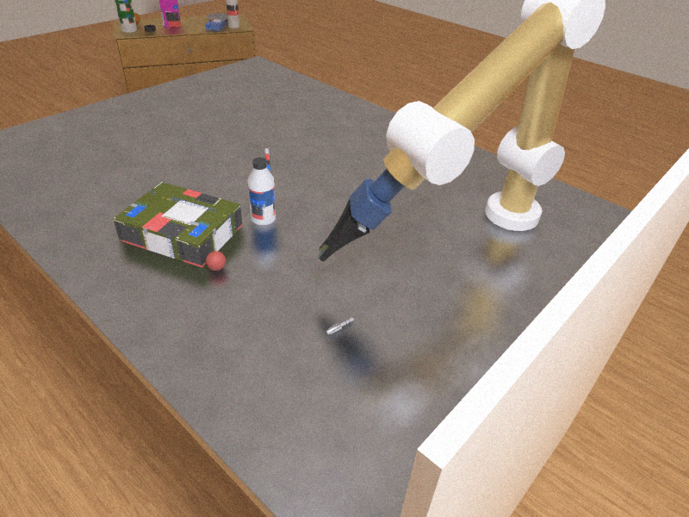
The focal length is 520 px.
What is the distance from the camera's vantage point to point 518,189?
46.48 inches

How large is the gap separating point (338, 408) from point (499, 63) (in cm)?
62.0

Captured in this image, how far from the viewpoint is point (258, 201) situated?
1.154 meters

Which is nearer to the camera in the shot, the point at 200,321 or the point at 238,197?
the point at 200,321

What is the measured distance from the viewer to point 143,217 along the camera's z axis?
3.599 ft

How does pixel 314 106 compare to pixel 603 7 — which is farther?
pixel 314 106

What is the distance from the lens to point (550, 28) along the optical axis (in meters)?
0.895

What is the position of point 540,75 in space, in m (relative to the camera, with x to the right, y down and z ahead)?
(0.378, -0.353, 1.008)

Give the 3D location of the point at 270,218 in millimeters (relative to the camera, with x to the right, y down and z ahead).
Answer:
(-170, -91, 1192)

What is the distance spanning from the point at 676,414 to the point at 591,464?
17.19 inches

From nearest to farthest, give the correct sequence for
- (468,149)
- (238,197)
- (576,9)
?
(468,149) < (576,9) < (238,197)

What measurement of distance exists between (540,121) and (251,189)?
62.0cm

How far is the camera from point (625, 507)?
5.324ft

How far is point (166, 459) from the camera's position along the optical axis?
1.671 m

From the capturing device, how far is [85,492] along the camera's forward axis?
5.184ft

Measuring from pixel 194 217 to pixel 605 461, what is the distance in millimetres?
1544

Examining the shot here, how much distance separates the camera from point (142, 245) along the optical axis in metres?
1.106

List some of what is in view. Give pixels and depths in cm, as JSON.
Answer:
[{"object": "bottle", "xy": [261, 193], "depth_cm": 114.1}, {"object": "box", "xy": [179, 223], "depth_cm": 108.7}, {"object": "ball", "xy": [215, 260], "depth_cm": 104.3}]
